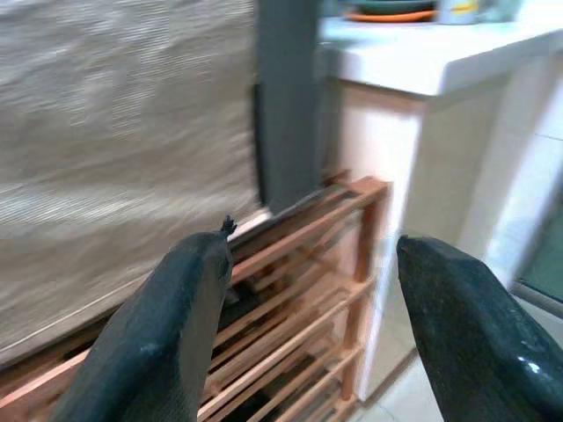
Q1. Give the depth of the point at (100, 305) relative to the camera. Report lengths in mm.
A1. 295 millimetres

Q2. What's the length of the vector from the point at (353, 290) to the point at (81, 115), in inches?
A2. 19.1 inches

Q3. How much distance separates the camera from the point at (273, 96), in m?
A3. 0.328 metres

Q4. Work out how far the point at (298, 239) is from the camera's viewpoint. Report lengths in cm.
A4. 39.8 centimetres

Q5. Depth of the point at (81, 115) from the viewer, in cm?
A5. 22.1 centimetres

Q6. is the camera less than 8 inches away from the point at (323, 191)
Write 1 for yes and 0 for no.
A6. 0

